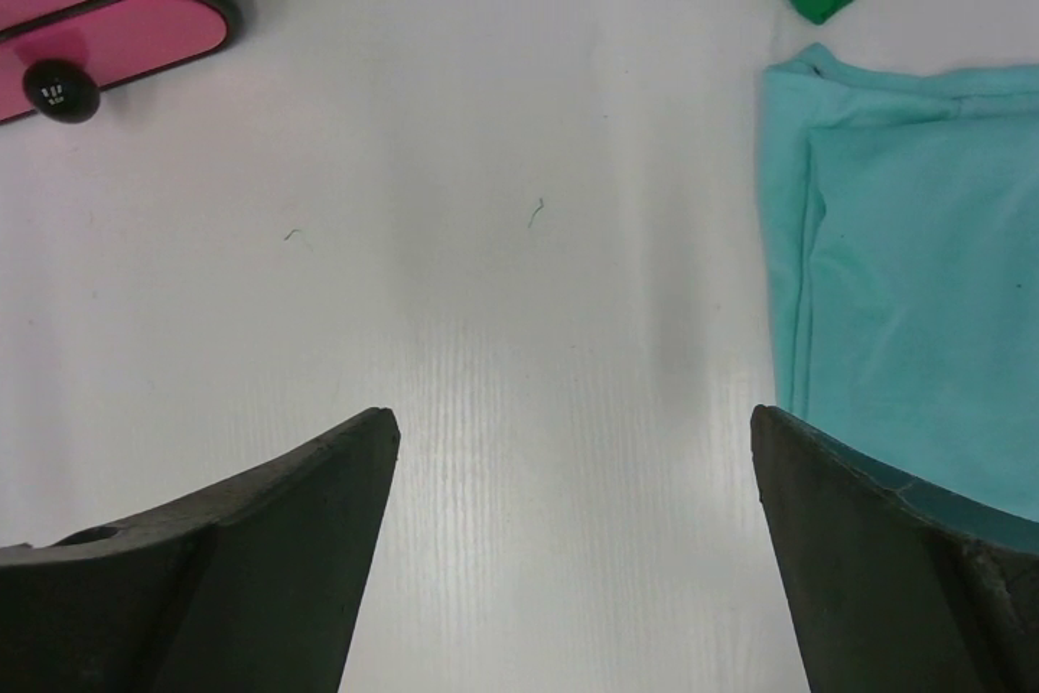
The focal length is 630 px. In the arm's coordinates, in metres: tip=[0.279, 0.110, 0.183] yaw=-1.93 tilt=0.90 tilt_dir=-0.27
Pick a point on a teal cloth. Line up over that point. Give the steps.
Teal cloth: pixel (976, 191)
Where the gripper would land: (611, 382)
Error right in the image ~ 0.169 m
Error up in the image ~ 0.089 m
Image right, in the arm's axes = (cos(yaw), sin(yaw)) = (cos(-1.93), sin(-1.93)) = (-0.352, -0.936)
Image up, in the arm's axes = (-sin(yaw), cos(yaw)) = (0.936, -0.352)
Move = error right * image right + error up * image up = 0.169 * (-0.352, -0.936) + 0.089 * (0.936, -0.352) = (0.024, -0.190) m
Goal = tip + move = (0.279, 0.110) + (0.024, -0.190) = (0.303, -0.080) m
Distance to move = sqrt(0.024**2 + (-0.190)**2) = 0.192 m
Already lined up (within 0.02 m)? 0.192 >= 0.02, so no
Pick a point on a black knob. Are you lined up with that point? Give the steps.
Black knob: pixel (58, 85)
Where the gripper would land: (611, 382)
Error right in the image ~ -0.270 m
Error up in the image ~ 0.147 m
Image right, in the arm's axes = (cos(yaw), sin(yaw)) = (cos(-1.93), sin(-1.93)) = (-0.352, -0.936)
Image up, in the arm's axes = (-sin(yaw), cos(yaw)) = (0.936, -0.352)
Move = error right * image right + error up * image up = -0.270 * (-0.352, -0.936) + 0.147 * (0.936, -0.352) = (0.233, 0.201) m
Goal = tip + move = (0.279, 0.110) + (0.233, 0.201) = (0.512, 0.311) m
Distance to move = sqrt(0.233**2 + 0.201**2) = 0.308 m
Lined up (within 0.02 m)? 0.308 >= 0.02, so no
